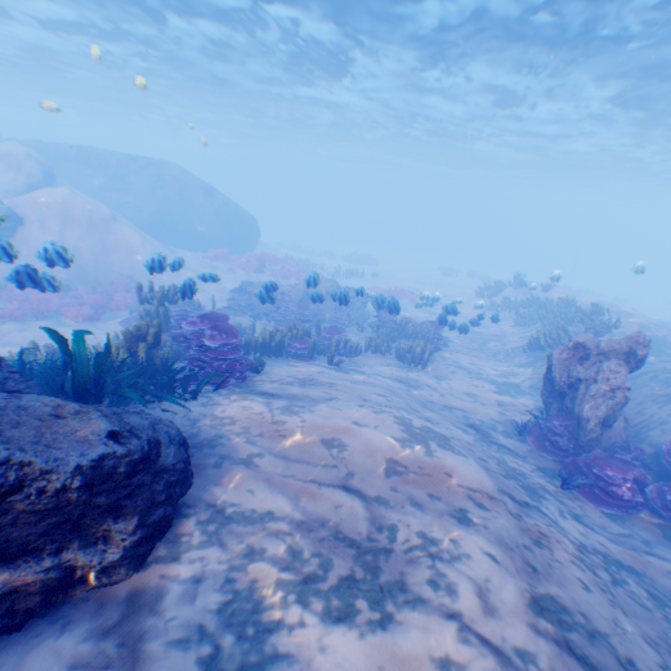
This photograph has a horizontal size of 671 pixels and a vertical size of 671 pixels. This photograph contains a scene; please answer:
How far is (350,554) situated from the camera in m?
3.66

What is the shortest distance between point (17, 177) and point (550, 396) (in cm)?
2723

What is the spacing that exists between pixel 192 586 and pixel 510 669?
254 cm

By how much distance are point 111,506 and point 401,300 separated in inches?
896

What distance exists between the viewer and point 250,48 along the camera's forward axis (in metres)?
24.9

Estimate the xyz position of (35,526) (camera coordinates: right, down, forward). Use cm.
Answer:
(-215, 138, 298)

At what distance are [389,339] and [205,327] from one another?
851 cm

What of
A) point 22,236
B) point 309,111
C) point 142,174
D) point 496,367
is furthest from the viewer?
point 309,111

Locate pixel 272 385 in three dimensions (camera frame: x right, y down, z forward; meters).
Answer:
(-1.19, 1.01, 7.97)

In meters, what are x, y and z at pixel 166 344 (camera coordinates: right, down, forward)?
(-4.21, 0.28, 10.61)

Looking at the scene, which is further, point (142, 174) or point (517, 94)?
point (142, 174)

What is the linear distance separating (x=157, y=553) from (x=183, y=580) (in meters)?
0.40

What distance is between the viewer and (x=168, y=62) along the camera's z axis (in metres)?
30.0

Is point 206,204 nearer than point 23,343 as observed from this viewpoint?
No

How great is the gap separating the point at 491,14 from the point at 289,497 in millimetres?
20437

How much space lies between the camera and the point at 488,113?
3077 centimetres

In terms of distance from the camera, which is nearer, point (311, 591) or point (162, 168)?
point (311, 591)

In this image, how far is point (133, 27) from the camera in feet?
80.6

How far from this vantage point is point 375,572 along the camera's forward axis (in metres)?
3.50

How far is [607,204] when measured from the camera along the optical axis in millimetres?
78220

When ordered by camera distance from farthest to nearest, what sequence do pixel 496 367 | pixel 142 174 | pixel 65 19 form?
pixel 142 174, pixel 65 19, pixel 496 367

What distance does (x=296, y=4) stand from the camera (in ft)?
62.0

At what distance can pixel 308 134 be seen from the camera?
163 ft
